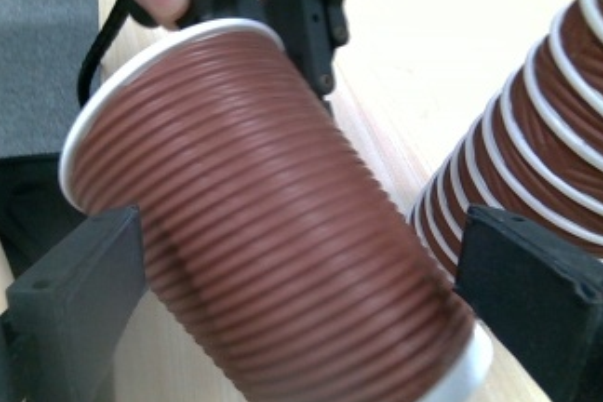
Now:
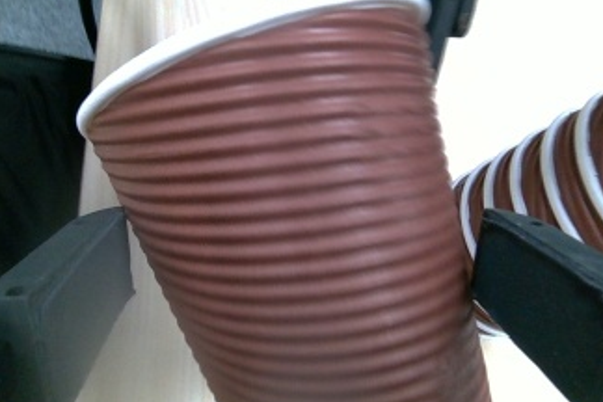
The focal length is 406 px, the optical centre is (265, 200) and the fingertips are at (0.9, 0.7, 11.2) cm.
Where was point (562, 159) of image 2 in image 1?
[499, 134]
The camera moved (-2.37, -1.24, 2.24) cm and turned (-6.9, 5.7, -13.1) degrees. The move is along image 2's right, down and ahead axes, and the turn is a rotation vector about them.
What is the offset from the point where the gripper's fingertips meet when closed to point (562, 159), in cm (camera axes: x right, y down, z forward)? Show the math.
Same point in image 1: (499, 134)
Lens distortion: small
With the camera's turn undone = (499, 134) rotated by (6.9, -5.7, 13.1) degrees = (466, 137)
Parallax in x = 466 − 562 = -96 px
Pixels from centre = 466 − 265 = 201 px
Depth = (focal length × move right − pixels from centre × move ahead) / parallax = (406 × (-2.37) − 201 × 2.24) / (-96) = (-962.22 − 450.24) / (-96) = -1412.46 / (-96) = 14.7 cm
Right of the camera = (x − centre x) × depth / focal length = (562 − 265) × 14.7 / 406 = 10.8 cm
Down from the camera = (y − centre y) × depth / focal length = (159 − 200) × 14.7 / 406 = -1.5 cm
Offset = (right, down, depth) − fingertips = (10.8, -1.5, 14.7) − (0.9, 0.7, 11.2) = (9.9, -2.2, 3.5) cm
Between the fingers? no
